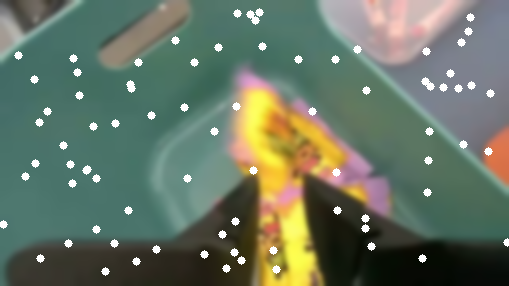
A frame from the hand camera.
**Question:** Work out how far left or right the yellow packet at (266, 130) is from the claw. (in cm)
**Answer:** left: 0.4 cm

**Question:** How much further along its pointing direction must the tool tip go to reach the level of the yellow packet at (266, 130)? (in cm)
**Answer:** 6.1 cm

